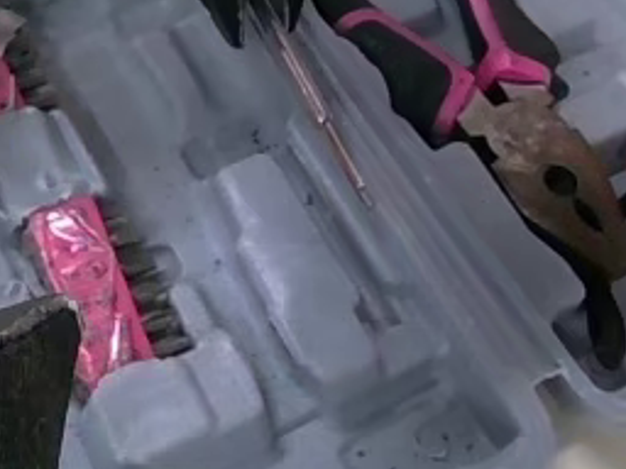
From where this photo was taken, how far away is the point at (419, 401) (centimeters)? Format: JSON
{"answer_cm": 21.7}

does the camera sit more than 50 centimeters from the point at (438, 409)
Format: JSON
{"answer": false}

What's the z-distance of the point at (456, 174) from the camera (centimeters)? Format: JSON
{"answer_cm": 24.4}

quick q: the point at (294, 465) under 34 centimeters from the cam? Format: JSON
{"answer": true}

